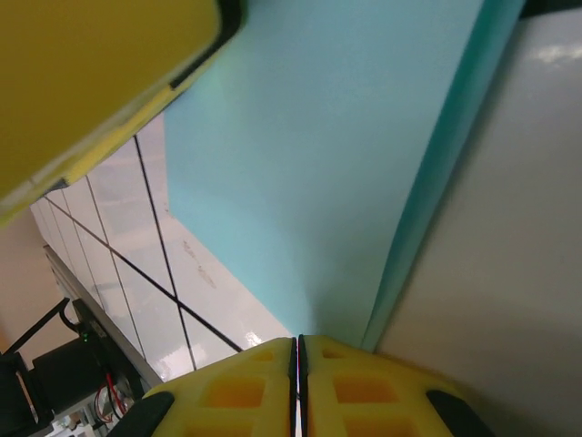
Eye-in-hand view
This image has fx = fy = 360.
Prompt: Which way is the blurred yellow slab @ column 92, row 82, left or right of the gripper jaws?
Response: Left.

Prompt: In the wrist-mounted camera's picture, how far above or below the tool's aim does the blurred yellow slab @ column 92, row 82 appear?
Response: Up: 69mm.

